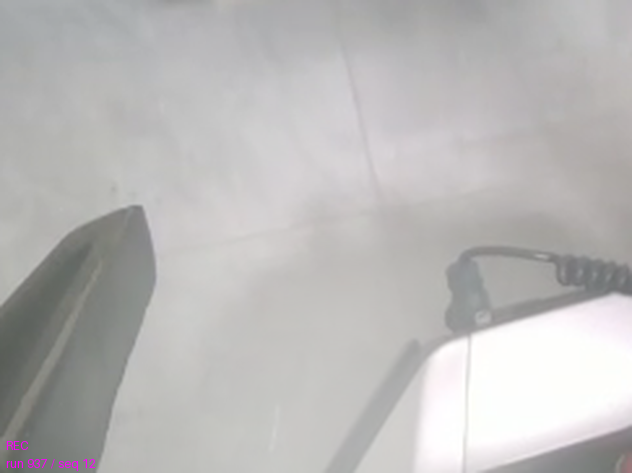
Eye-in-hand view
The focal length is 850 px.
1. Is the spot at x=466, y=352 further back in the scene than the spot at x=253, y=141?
No.
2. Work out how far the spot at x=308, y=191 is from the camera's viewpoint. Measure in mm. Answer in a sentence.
Seen from the camera, the spot at x=308, y=191 lies at a depth of 788 millimeters.
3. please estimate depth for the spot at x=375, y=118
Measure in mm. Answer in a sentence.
Seen from the camera, the spot at x=375, y=118 lies at a depth of 802 millimeters.
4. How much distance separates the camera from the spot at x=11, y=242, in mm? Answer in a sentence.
In this image, the depth of the spot at x=11, y=242 is roughly 760 millimeters.
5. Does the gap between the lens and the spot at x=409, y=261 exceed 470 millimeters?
Yes.
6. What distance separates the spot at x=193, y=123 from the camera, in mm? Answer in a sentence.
In this image, the depth of the spot at x=193, y=123 is roughly 789 millimeters.
